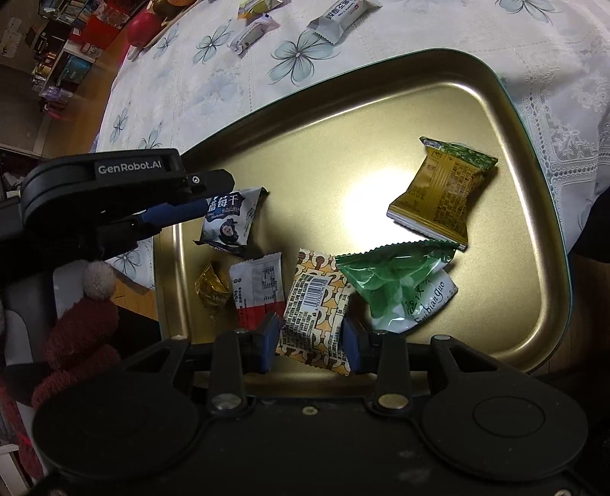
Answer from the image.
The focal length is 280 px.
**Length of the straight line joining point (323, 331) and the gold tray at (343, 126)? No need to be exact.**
15 cm

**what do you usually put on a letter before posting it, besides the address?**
A postage stamp

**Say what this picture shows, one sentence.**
Black gripper hardware working over a metallic tray of small wrapped snacks on a floral tablecloth.

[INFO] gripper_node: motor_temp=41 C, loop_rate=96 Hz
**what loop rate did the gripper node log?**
The gripper node logged a loop rate of 96 Hz.

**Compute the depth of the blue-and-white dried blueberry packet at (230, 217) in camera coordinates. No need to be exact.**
21 cm

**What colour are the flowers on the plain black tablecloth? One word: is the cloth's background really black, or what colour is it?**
White

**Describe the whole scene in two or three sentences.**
A gold-coloured tray with several small wrapped snacks sits on a table covered by a white floral cloth. A black gripper reaches in from the bottom, and another black arm marked GenRobot.AI comes in from the left. A few more wrapped packets lie on the cloth beyond the tray, with a cluttered room at the upper left.

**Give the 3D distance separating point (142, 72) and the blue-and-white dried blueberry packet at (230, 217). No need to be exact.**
47 cm

